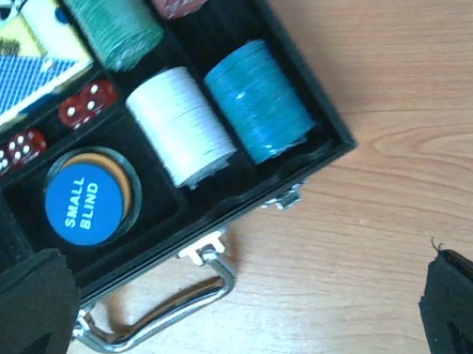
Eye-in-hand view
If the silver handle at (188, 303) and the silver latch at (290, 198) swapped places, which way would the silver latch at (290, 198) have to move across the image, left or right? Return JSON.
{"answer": "left"}
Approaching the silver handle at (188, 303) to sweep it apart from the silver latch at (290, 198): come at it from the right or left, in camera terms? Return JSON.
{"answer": "right"}
